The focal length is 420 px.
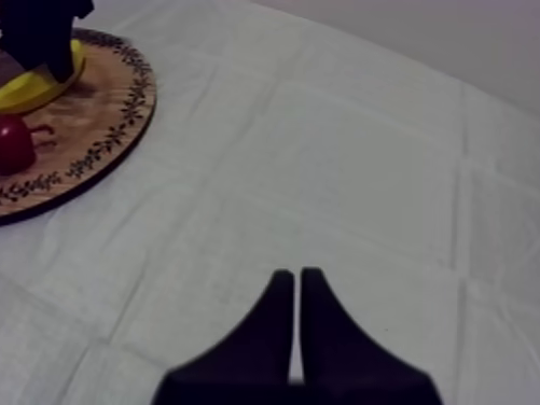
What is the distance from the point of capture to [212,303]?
284 mm

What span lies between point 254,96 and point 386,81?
0.186 metres

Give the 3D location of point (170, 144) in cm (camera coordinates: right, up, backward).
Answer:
(-9.2, 5.3, -37.9)

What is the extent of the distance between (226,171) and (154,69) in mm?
178

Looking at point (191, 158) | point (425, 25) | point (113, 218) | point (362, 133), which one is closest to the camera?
point (113, 218)

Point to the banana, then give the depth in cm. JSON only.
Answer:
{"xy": [32, 91], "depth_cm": 37.4}

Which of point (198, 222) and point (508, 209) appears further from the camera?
point (508, 209)

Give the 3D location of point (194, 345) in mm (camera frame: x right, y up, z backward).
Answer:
(-51, -93, -260)

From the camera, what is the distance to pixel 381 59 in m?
0.552

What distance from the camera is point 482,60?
1.778 ft

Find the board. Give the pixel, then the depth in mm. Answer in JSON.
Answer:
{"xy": [100, 117], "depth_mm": 381}

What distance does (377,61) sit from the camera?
1.787 ft

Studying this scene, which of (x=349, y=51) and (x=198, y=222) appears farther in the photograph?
(x=349, y=51)

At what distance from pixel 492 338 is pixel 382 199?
0.159m

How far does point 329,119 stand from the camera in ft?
1.449

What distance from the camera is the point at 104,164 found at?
33.9 cm

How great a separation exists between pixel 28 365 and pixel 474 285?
35.1 cm

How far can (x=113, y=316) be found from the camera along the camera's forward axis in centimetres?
26.4

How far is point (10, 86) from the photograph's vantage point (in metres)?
0.373
